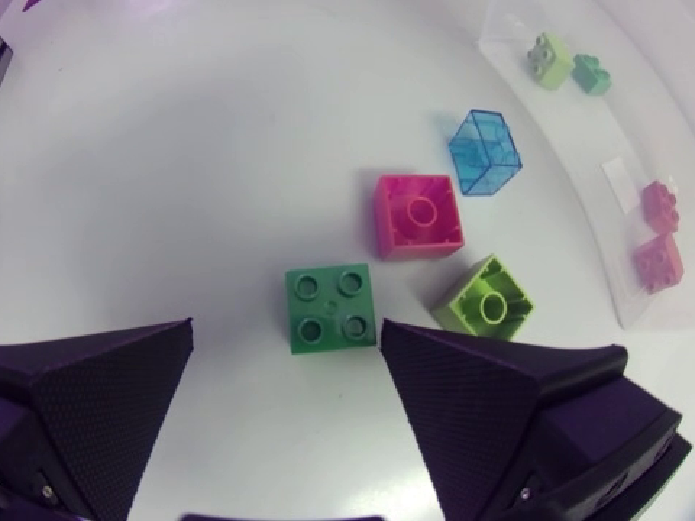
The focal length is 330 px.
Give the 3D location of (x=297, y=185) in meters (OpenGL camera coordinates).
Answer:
(-0.023, 0.035, -0.151)

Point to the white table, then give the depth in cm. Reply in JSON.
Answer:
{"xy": [161, 174], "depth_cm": 14.5}

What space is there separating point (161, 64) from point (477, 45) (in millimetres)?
229

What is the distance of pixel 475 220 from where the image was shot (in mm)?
158

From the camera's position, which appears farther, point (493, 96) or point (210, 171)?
point (493, 96)

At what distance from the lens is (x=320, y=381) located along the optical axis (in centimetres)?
13.1

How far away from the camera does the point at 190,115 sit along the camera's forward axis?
0.155m

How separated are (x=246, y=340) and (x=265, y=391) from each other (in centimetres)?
2.3

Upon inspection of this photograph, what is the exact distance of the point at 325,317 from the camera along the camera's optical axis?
11.9 cm

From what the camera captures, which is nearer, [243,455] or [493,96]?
[243,455]

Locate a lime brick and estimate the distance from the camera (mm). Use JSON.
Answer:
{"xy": [485, 298], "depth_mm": 129}

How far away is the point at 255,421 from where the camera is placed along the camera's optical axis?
0.402ft

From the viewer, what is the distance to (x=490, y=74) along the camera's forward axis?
0.624 feet

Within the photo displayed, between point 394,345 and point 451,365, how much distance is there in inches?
1.30

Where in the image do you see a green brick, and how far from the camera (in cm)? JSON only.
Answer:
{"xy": [333, 307], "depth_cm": 12.0}

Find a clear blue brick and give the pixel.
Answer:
(485, 149)

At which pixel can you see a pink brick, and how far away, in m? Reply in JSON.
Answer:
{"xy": [420, 216], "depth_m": 0.137}

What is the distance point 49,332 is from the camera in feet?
0.379

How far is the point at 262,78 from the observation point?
0.167 metres

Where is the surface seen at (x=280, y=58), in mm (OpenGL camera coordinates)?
(-37, 124, -172)

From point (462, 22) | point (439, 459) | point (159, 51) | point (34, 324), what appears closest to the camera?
point (439, 459)

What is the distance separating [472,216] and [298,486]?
0.492ft
